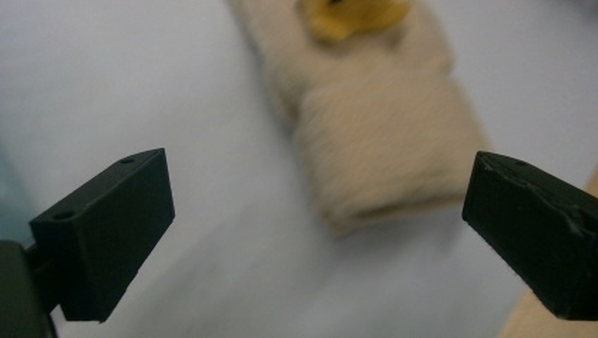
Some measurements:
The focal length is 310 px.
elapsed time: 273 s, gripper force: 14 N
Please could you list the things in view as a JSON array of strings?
["beige fuzzy item", "yellow piece on the fuzzy item", "two black gripper jaws", "pale surface", "tan object at the lower right edge", "bluish area at the left edge"]
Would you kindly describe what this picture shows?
A blurry, beige, fabric-like item with a yellow piece at its top lies on a pale surface, between the two dark jaws of a gripper.
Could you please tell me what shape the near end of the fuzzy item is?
It is roughly rectangular, with softly rounded corners.
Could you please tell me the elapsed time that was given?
273 s
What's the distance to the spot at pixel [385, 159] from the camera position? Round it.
12 cm
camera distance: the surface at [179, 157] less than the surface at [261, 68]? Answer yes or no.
yes
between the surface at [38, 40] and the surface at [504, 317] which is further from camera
the surface at [38, 40]
